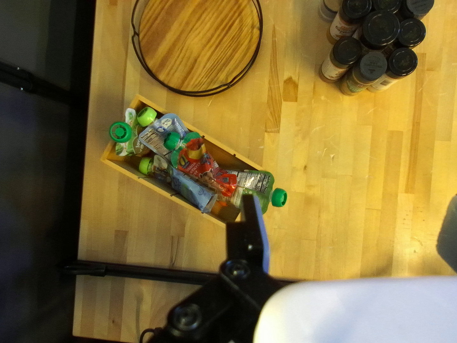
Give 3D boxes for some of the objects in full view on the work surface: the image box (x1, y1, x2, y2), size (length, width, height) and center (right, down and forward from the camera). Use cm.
1. spice jar: [340, 51, 387, 96]; [4.3, 3.9, 11.5]; [22.4, -16.1, 58.0] cm
2. spice jar: [319, 37, 362, 83]; [4.6, 4.0, 11.1]; [18.8, -18.7, 58.4] cm

